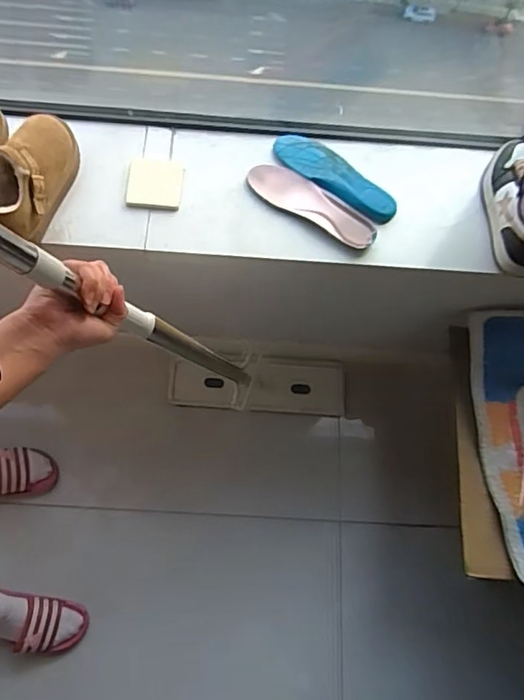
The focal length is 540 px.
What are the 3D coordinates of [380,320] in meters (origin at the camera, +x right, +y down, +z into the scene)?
(0.243, -0.058, 1.164)

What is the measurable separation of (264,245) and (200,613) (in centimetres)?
111.3

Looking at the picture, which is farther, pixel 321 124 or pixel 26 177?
pixel 321 124

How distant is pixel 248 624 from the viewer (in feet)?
4.760

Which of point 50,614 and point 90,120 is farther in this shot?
point 50,614

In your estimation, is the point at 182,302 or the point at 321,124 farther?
the point at 182,302

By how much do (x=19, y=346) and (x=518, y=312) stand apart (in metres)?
0.936

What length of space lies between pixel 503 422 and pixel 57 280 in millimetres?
892

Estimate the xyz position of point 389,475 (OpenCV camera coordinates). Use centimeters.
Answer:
(29.5, 29.9, 129.0)

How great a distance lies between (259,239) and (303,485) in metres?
0.665

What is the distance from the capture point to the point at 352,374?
52.79 inches

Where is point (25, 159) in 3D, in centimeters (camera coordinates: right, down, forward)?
(-35.6, -28.2, 80.3)

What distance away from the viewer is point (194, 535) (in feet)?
3.879

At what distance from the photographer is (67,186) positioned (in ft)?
2.886

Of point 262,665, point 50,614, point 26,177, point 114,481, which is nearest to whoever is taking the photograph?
point 26,177

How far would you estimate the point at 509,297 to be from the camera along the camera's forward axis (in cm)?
106.3

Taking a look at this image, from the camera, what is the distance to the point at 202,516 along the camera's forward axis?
3.909ft

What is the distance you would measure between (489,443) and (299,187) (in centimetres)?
58.6

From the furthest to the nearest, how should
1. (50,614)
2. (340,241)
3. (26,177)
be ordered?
(50,614), (340,241), (26,177)

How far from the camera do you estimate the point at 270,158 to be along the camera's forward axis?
951 millimetres

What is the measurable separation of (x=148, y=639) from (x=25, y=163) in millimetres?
1312

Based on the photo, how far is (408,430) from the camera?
1294mm

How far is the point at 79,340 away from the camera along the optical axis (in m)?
0.496
